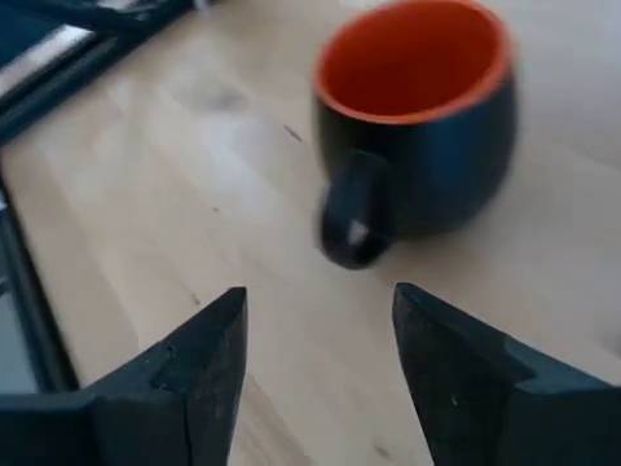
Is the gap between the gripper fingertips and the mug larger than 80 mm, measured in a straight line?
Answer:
Yes.
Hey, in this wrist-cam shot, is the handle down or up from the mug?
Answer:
Down.
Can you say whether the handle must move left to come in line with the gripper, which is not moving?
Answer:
Yes.
